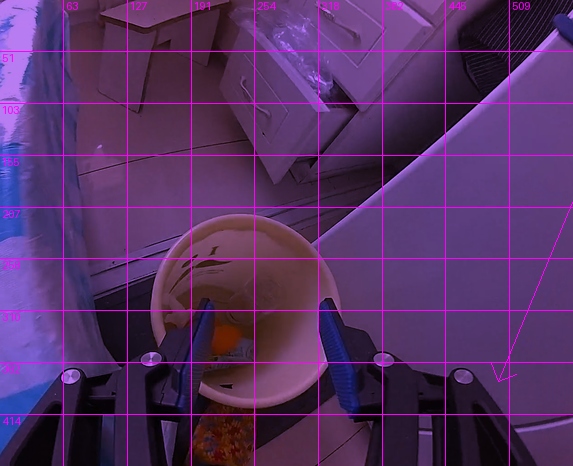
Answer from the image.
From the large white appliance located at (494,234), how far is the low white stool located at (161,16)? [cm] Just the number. 73.6
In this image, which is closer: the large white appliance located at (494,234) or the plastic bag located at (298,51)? large white appliance
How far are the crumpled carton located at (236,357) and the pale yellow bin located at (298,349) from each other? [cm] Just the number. 11.8
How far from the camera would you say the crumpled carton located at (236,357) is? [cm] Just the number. 40.8
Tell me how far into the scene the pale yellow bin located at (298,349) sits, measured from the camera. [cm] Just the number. 35.0
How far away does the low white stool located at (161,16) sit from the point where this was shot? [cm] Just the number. 45.2
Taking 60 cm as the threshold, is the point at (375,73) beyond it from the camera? No.
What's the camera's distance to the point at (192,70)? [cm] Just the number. 77.2
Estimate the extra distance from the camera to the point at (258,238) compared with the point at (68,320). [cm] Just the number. 27.1
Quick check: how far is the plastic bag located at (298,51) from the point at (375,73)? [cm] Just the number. 15.2
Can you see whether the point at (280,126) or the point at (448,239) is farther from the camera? point at (280,126)
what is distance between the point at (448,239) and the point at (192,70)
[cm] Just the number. 87.7
